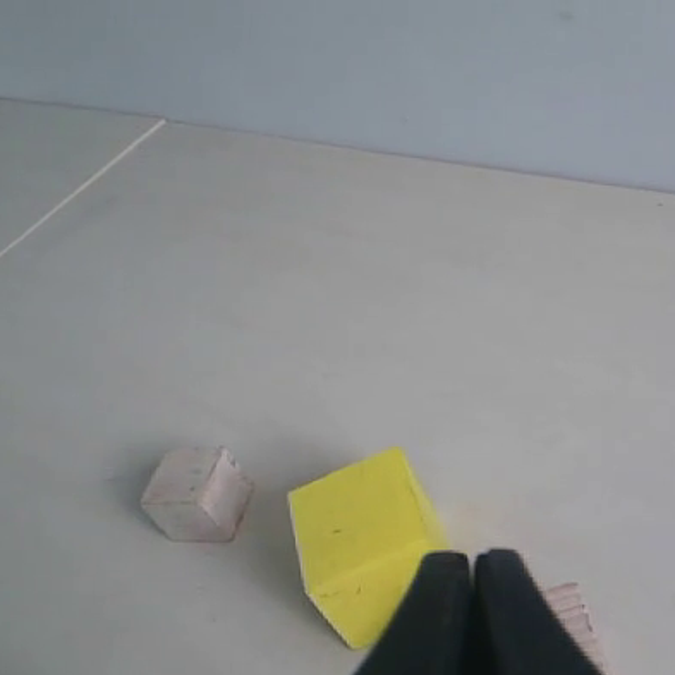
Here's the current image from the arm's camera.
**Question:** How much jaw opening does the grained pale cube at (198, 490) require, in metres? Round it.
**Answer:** 0.06

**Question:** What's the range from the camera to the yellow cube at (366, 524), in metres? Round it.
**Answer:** 0.39

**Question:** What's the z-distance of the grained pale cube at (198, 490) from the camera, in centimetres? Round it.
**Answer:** 47

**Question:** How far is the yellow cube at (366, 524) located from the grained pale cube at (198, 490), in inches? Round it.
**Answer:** 5

